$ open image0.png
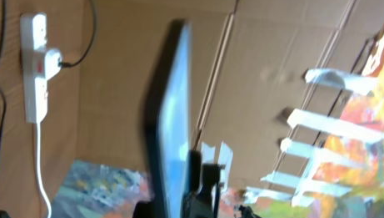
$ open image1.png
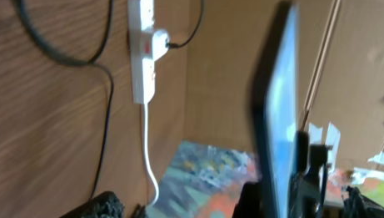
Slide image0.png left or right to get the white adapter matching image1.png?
Right
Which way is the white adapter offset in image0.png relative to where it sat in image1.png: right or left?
Left
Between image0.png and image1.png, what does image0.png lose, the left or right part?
Left
